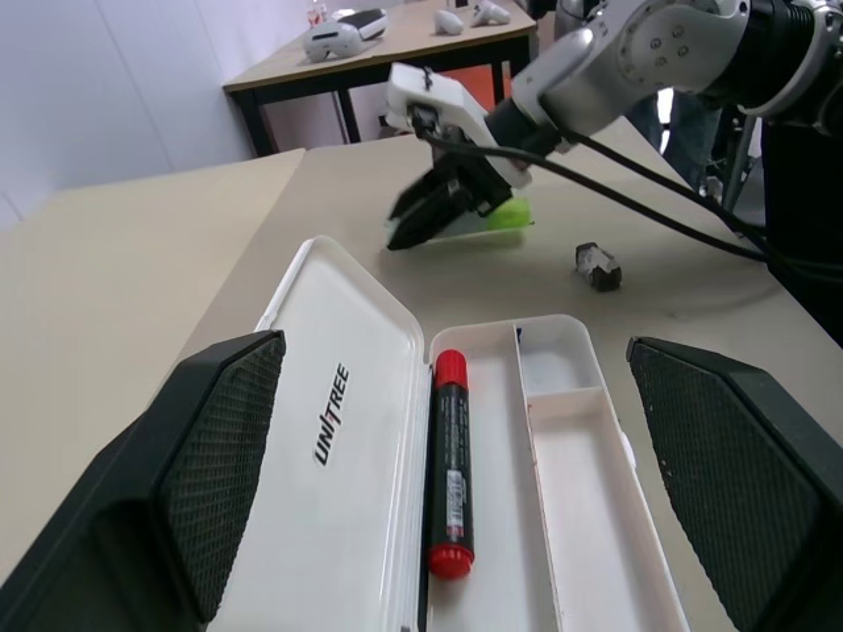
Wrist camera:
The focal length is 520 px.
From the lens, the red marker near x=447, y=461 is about 21.2 cm away.
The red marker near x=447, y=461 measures 1.7 cm across.
